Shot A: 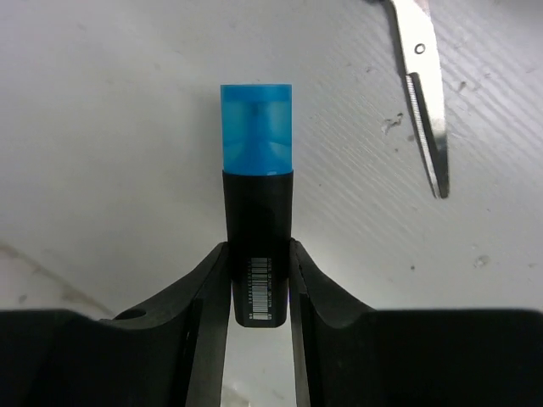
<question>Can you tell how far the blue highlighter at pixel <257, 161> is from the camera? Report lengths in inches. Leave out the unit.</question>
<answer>4.9</answer>
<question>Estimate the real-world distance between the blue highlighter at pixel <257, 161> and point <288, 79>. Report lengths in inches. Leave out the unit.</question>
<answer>2.0</answer>
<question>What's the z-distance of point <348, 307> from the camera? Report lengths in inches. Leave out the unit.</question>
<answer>3.0</answer>
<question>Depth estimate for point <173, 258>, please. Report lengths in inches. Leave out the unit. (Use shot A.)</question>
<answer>7.2</answer>
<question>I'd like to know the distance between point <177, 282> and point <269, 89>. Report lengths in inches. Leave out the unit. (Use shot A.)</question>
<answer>2.8</answer>
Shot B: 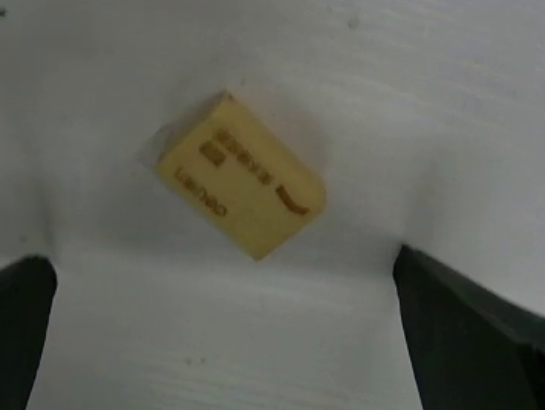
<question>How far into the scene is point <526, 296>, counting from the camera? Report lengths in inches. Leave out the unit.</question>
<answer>6.2</answer>
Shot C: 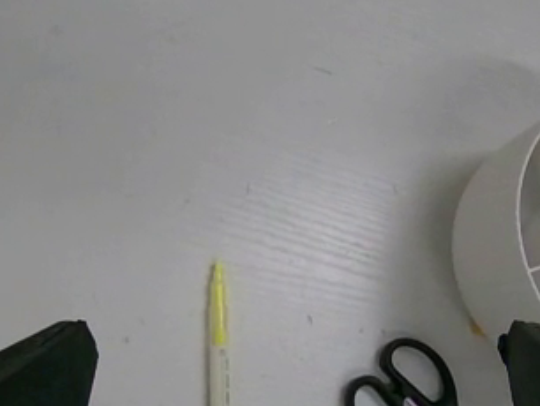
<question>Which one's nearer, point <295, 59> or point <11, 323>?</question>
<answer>point <11, 323></answer>
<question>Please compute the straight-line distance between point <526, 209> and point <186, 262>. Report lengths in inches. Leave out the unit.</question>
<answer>7.6</answer>
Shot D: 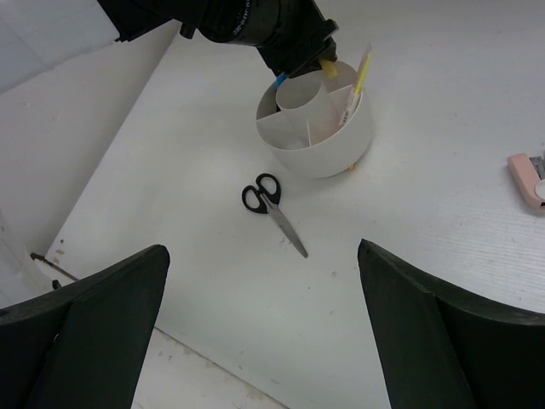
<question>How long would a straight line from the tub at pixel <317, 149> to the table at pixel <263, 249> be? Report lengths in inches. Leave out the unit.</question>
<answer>6.5</answer>
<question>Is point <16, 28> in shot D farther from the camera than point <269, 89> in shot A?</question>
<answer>Yes.</answer>
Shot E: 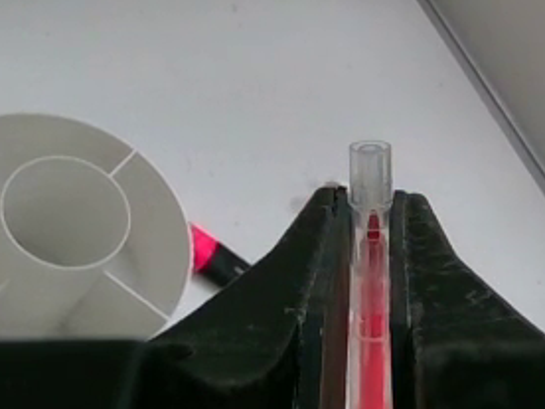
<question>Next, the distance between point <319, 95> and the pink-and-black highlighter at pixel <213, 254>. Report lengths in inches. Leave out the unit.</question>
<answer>8.5</answer>
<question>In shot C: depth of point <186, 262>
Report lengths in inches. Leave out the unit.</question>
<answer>14.7</answer>
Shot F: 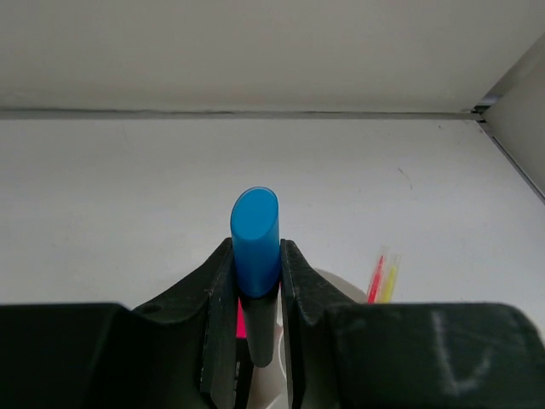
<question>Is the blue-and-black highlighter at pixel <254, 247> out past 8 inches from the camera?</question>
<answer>No.</answer>
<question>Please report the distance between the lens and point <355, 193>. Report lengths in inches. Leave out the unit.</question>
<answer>18.5</answer>
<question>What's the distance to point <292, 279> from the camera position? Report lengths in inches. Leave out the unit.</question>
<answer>3.8</answer>
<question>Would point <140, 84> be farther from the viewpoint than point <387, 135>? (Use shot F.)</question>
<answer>No.</answer>
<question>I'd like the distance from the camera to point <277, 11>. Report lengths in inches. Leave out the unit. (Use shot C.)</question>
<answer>16.5</answer>
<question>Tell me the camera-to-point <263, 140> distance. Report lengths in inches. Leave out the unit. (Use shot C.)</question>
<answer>15.7</answer>
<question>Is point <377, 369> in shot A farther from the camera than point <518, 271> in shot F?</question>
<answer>No.</answer>
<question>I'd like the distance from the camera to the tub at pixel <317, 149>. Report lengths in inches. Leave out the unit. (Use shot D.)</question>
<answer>15.8</answer>
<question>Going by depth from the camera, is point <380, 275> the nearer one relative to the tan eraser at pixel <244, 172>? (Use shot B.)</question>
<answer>No.</answer>
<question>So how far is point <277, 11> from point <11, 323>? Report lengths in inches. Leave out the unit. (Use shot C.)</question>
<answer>9.0</answer>
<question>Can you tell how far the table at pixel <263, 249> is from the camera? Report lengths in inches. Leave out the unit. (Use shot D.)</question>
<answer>18.9</answer>
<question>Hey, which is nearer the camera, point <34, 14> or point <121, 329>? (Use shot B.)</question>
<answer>point <34, 14></answer>
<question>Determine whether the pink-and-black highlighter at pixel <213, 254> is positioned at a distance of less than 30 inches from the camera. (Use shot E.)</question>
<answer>Yes.</answer>
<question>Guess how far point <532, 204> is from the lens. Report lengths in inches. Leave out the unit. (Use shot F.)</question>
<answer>22.1</answer>
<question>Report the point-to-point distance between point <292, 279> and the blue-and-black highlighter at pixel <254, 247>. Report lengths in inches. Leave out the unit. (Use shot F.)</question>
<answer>0.6</answer>
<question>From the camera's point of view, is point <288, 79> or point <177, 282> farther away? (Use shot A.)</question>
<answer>point <288, 79></answer>
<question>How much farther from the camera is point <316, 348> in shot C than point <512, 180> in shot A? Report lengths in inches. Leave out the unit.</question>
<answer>8.4</answer>
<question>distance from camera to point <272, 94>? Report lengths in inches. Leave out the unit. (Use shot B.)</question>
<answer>5.2</answer>
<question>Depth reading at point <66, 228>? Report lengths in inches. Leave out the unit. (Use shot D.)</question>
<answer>28.7</answer>
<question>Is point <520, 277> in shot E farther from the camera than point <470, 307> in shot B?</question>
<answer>Yes.</answer>
